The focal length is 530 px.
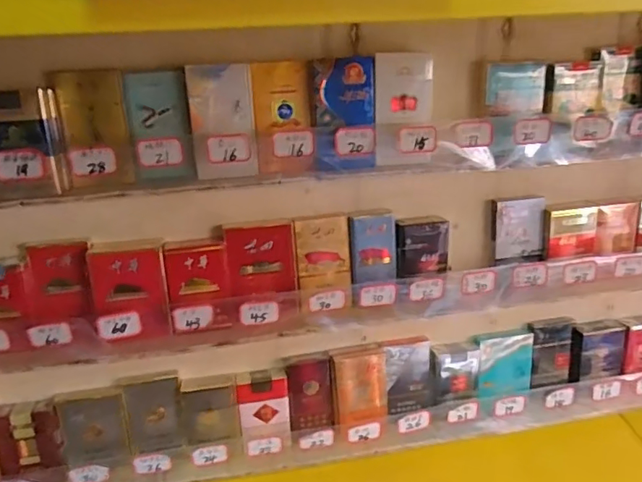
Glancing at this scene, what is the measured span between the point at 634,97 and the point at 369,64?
29.3 centimetres

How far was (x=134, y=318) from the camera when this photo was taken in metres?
0.48

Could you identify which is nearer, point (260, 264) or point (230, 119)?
point (230, 119)

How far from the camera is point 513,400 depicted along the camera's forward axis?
1.999 feet

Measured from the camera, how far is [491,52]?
526 mm

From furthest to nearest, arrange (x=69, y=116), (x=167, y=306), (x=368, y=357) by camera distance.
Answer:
1. (x=368, y=357)
2. (x=167, y=306)
3. (x=69, y=116)

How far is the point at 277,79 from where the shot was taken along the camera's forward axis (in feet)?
1.55

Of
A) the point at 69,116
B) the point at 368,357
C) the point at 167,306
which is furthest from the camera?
the point at 368,357

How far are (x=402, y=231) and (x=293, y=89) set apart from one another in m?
0.18

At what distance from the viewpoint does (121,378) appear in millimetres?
539

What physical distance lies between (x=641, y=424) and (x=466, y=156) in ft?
1.38

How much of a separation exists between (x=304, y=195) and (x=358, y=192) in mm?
55

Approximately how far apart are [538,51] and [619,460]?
48.3 cm

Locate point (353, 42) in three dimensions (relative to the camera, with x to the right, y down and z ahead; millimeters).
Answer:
(31, -185, 493)

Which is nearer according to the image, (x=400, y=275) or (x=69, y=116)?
(x=69, y=116)

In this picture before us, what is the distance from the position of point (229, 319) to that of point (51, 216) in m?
0.19

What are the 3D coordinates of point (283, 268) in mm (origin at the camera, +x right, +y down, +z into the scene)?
(-37, 28, 533)

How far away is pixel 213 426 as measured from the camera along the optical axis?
1.882 feet

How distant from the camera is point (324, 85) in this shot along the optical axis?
474mm

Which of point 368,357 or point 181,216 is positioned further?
point 368,357

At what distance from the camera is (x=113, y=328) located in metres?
0.47

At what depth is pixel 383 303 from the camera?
1.774 feet

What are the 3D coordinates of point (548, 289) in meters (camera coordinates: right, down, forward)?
(0.242, 0.051, 0.565)
